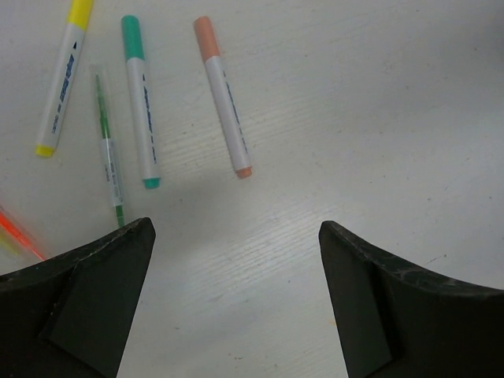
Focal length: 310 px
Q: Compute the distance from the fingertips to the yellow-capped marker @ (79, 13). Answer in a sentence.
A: The yellow-capped marker @ (79, 13) is 188 millimetres away.
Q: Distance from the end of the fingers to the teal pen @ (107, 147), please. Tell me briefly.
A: About 127 millimetres from the teal pen @ (107, 147).
